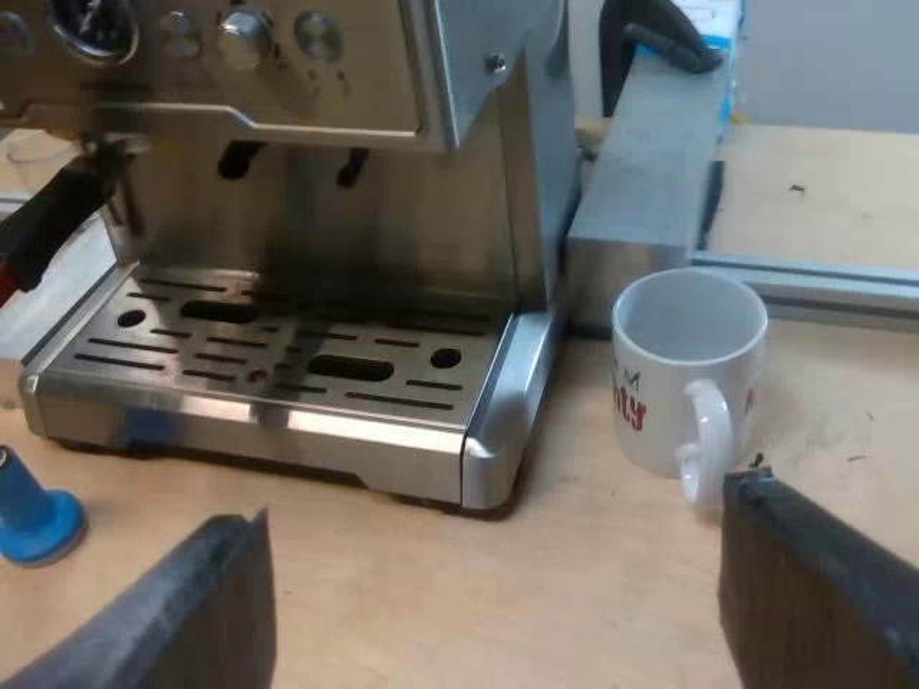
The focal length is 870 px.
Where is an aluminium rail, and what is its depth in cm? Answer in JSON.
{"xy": [819, 280], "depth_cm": 58.4}
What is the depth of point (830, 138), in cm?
77.6
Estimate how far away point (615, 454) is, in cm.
53.1
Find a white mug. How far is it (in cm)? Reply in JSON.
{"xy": [687, 376], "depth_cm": 45.1}
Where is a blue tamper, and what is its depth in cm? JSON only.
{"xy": [32, 520], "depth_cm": 50.7}
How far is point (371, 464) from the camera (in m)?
0.497
